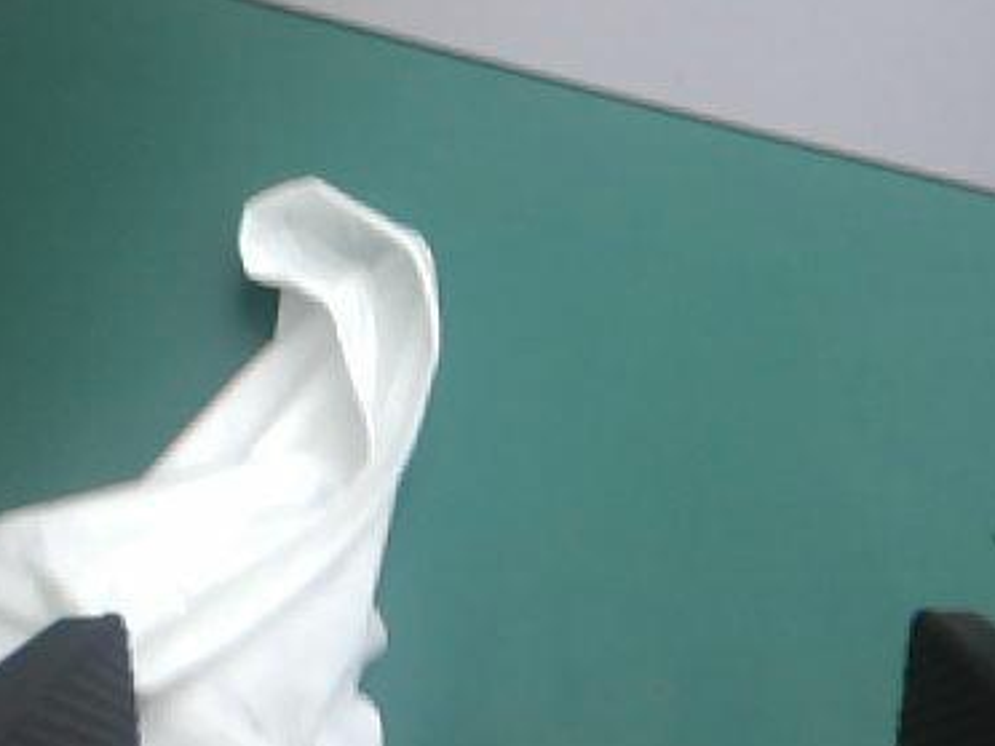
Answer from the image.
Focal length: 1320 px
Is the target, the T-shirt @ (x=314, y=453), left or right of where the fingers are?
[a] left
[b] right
[a]
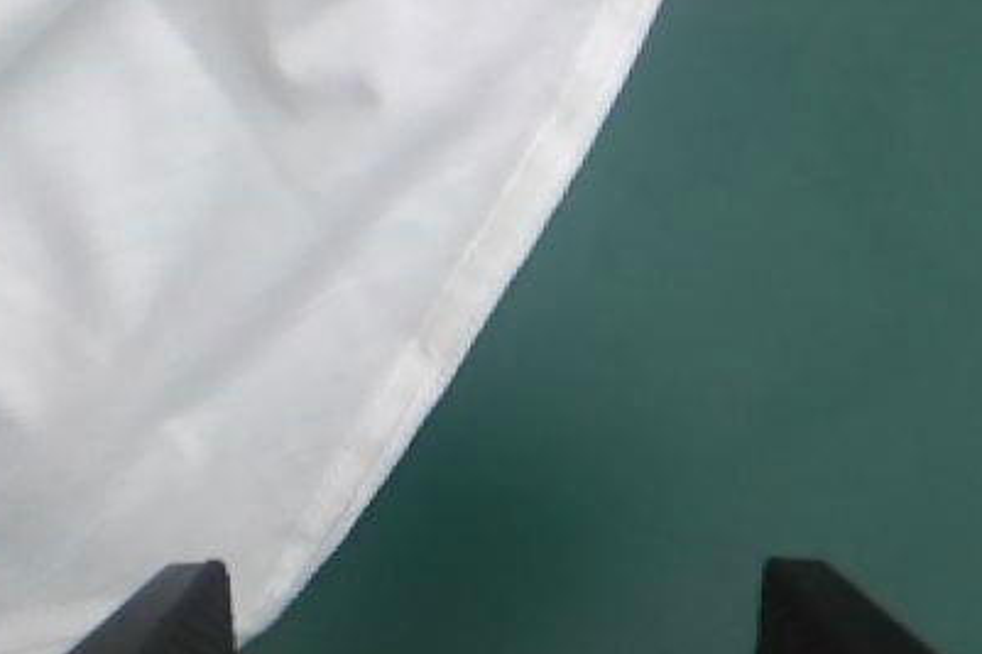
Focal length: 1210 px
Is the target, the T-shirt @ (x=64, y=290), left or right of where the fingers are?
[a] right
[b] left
[b]
